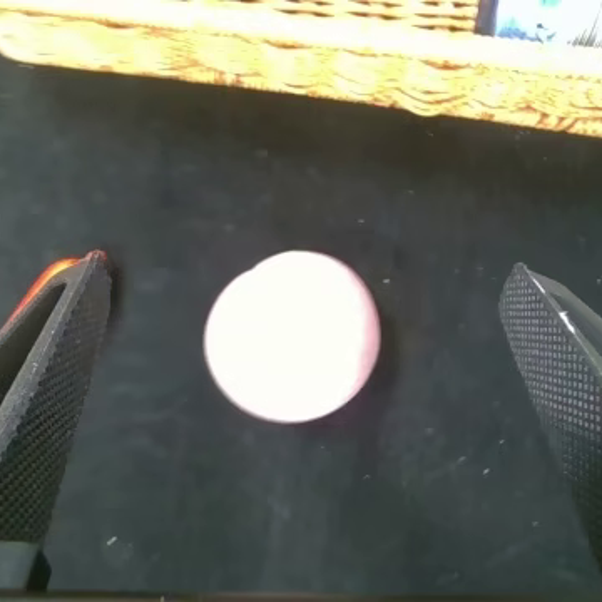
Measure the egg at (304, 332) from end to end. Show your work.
Physical span ≈ 7.1 cm
Opposite edges: (219, 389), (368, 290)
Apparent span = √((368 − 219)² + (389 − 290)²) = 179 px
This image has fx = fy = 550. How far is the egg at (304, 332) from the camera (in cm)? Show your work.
Depth = focal length × physical span ÷ apparent span = 550 × 7.1 ÷ 179 = 21.8 cm
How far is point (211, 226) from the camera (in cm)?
25.2
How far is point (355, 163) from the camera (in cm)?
23.9
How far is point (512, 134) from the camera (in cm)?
22.7
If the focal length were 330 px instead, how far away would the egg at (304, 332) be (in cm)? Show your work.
Depth = focal length × physical span ÷ apparent span = 330 × 7.1 ÷ 179 = 13.1 cm
